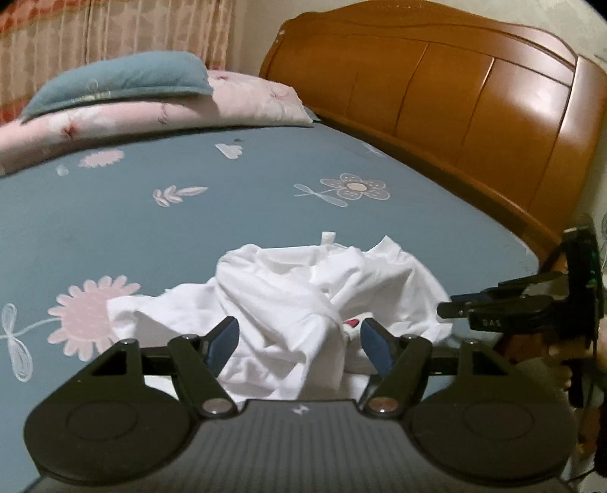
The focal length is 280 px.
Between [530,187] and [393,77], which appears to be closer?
[530,187]

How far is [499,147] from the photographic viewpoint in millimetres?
582

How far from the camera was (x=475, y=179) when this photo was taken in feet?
2.175

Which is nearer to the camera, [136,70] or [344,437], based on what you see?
[344,437]

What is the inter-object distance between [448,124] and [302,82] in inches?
32.89

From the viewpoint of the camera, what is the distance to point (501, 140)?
0.571 meters

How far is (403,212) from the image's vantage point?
0.580 metres

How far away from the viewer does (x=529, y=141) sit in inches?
19.90

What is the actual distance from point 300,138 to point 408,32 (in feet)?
1.973

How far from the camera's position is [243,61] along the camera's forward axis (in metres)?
2.079

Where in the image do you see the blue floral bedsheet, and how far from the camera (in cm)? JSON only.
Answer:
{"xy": [235, 228], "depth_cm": 45.2}

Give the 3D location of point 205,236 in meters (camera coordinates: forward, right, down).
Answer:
(0.426, -0.150, -0.032)

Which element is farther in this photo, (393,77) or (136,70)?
(393,77)

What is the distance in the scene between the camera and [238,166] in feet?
2.149

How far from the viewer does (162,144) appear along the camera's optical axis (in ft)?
2.473

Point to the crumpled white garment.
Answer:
(304,300)

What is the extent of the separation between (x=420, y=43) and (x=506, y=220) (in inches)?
26.21

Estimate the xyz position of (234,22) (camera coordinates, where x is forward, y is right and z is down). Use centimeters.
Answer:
(180.0, -58.7, -206.6)

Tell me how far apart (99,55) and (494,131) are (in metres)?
2.578
